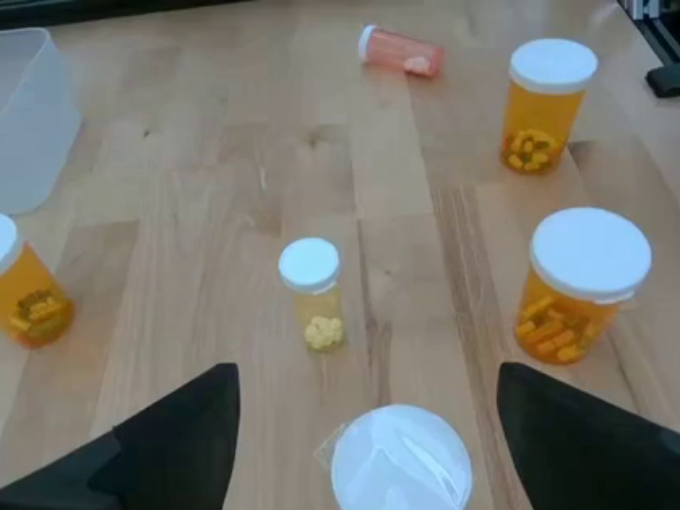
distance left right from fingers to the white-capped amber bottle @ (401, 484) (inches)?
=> right by 0.6 in
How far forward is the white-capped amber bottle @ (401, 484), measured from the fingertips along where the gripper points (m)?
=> 0.038 m
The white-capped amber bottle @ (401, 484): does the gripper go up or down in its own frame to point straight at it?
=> down
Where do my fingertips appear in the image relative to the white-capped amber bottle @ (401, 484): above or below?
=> above
